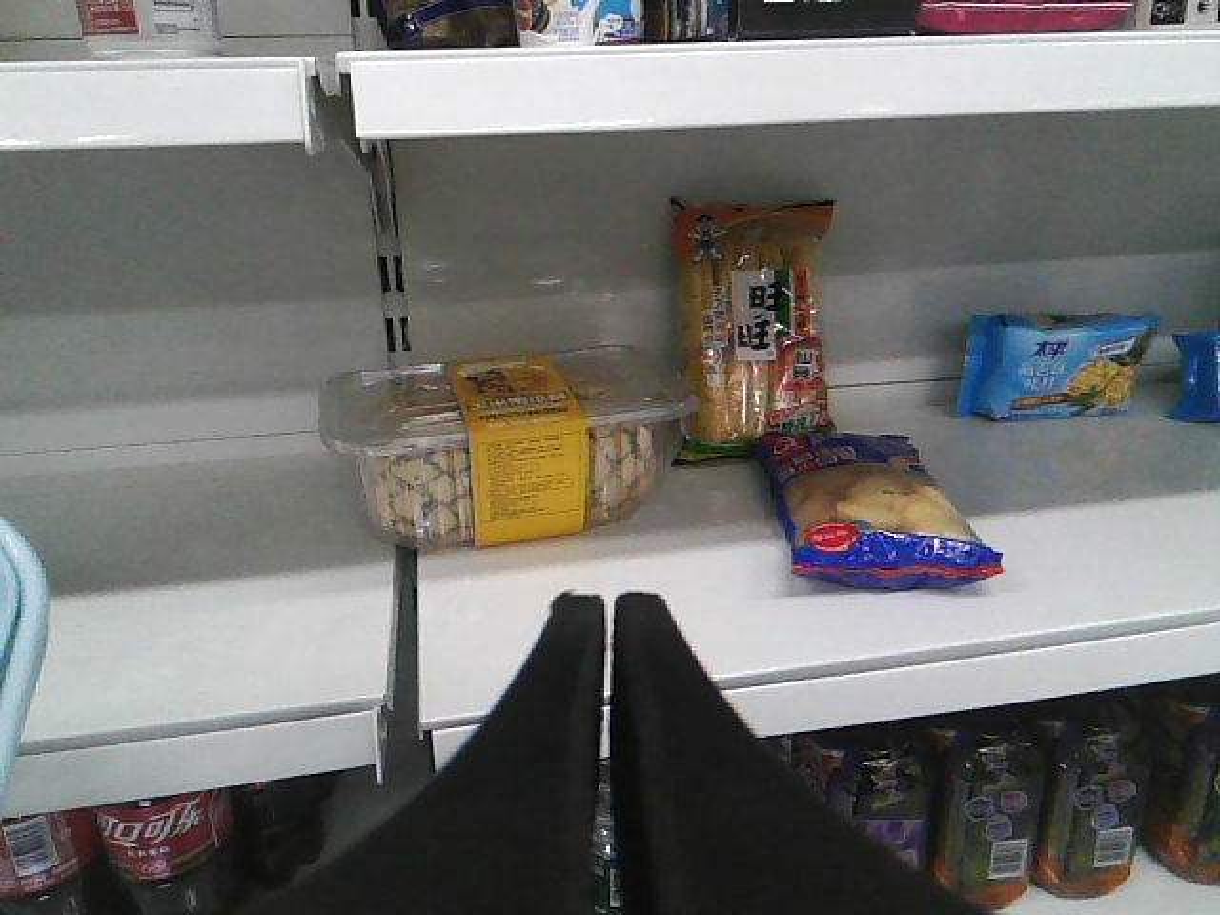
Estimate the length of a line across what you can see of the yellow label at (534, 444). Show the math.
Real size ≈ 7.3 cm
Edge pixels: (471, 454), (586, 436)
Size in the image = √((586 - 471)² + (454 - 436)²) = 116 px
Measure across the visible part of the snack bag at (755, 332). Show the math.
Real size ≈ 17.9 cm
Edge pixels: (752, 208), (758, 435)
Size in the image = √((758 - 752)² + (435 - 208)²) = 227 px
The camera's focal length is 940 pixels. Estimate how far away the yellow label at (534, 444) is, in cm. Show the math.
Distance = focal length × real size / size in the image = 940 × 7.3 / 116 = 59.2 cm
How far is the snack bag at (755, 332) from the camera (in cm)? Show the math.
Distance = focal length × real size / size in the image = 940 × 17.9 / 227 = 74.1 cm
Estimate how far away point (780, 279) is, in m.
0.74
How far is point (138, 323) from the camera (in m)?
0.72
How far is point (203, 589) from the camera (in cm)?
57.4
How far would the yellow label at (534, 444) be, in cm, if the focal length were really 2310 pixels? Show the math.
Distance = focal length × real size / size in the image = 2310 × 7.3 / 116 = 145.4 cm
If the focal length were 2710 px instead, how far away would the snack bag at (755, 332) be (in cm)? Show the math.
Distance = focal length × real size / size in the image = 2710 × 17.9 / 227 = 213.7 cm
